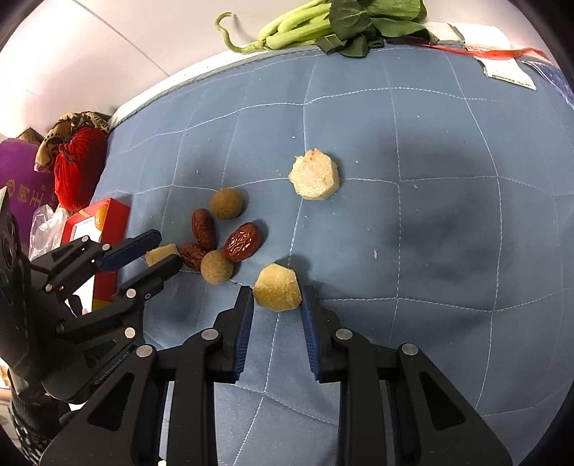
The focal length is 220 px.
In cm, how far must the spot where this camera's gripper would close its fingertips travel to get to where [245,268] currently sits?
2.8

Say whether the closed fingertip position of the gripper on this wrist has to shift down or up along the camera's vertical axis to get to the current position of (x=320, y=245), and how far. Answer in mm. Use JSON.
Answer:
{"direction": "up", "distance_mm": 30}

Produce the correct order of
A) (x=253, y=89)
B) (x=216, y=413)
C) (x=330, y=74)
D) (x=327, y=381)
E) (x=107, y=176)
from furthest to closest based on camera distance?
(x=107, y=176), (x=253, y=89), (x=330, y=74), (x=216, y=413), (x=327, y=381)

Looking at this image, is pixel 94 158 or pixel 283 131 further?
pixel 94 158

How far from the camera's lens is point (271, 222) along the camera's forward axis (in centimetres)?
14.0

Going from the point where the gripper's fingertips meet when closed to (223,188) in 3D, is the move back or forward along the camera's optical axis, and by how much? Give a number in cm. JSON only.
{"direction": "forward", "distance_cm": 3.3}

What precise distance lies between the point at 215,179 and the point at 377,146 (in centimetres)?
12.2

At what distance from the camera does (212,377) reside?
0.064 m

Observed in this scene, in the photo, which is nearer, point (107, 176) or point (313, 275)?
point (313, 275)

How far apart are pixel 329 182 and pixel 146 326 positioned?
0.192m

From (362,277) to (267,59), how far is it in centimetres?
23.3

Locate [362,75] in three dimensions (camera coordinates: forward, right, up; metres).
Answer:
(0.133, 0.070, 0.127)

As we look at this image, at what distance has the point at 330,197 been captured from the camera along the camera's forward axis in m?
0.126

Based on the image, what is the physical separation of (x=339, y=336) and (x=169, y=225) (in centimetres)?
16.4

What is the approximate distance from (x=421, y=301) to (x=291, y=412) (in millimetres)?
96

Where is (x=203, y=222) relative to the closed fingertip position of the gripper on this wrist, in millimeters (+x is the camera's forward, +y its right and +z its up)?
(23, -52, 45)

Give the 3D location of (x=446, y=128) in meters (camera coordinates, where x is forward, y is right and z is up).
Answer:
(0.097, 0.110, 0.068)

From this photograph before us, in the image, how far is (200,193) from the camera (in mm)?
171

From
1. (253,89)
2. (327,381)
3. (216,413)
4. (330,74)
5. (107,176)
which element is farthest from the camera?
(107,176)

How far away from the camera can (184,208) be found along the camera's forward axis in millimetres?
175

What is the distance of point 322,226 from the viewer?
125 millimetres

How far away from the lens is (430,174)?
10.0cm

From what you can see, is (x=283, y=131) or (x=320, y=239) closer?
(x=320, y=239)

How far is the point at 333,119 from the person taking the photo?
136 mm

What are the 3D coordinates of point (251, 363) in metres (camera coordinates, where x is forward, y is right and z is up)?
(0.120, -0.015, -0.081)

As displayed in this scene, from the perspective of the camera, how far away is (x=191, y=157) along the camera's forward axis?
0.186 meters

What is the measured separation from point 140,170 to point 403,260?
0.276 metres
